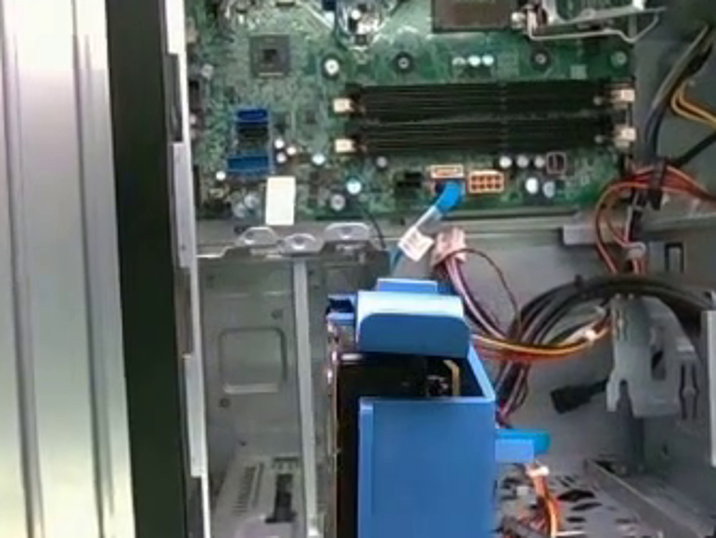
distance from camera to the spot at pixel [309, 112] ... 0.452 m
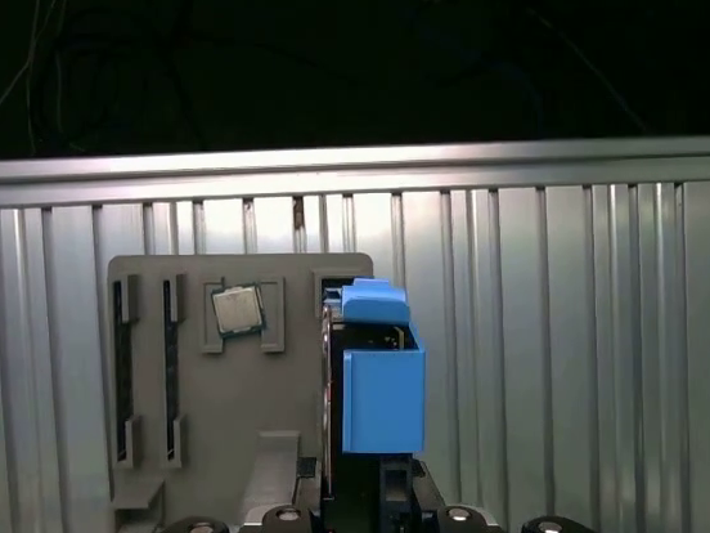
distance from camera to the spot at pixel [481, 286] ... 0.423 m
